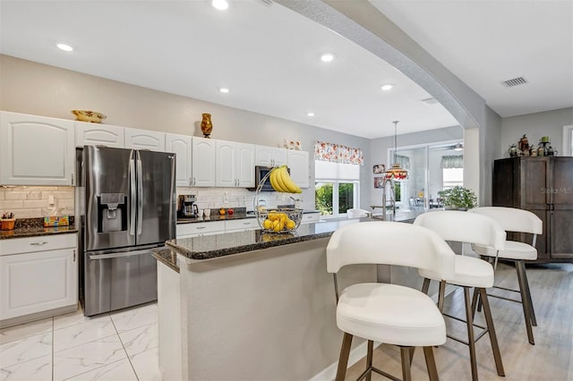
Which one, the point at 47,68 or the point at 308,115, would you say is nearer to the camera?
the point at 47,68

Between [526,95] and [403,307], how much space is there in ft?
15.1

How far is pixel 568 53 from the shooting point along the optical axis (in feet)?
9.48

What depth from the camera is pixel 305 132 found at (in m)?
5.88

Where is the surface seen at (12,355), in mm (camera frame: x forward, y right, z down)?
(2186, -2166, 1304)

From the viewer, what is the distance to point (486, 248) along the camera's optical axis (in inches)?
96.2

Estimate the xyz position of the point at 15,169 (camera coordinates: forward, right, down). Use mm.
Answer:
(2766, -2705, -210)

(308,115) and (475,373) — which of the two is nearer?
(475,373)

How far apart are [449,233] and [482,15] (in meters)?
1.79

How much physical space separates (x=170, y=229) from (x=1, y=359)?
1665 millimetres

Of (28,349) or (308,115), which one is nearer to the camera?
(28,349)

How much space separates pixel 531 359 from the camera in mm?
2041

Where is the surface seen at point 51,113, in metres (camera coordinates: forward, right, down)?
(3.14, -2.67, -0.88)

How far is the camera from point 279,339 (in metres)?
1.55

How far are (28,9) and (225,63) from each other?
5.35 ft

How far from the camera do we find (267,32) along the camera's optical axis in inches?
97.6

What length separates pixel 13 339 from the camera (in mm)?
2416

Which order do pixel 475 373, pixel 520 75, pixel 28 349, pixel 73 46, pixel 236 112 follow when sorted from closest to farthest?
1. pixel 475 373
2. pixel 28 349
3. pixel 73 46
4. pixel 520 75
5. pixel 236 112

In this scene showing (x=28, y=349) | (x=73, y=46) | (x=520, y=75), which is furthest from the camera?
(x=520, y=75)

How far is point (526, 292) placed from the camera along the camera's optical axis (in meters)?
2.41

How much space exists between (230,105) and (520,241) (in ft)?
17.2

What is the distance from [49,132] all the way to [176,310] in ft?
8.98

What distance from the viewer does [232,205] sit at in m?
4.68
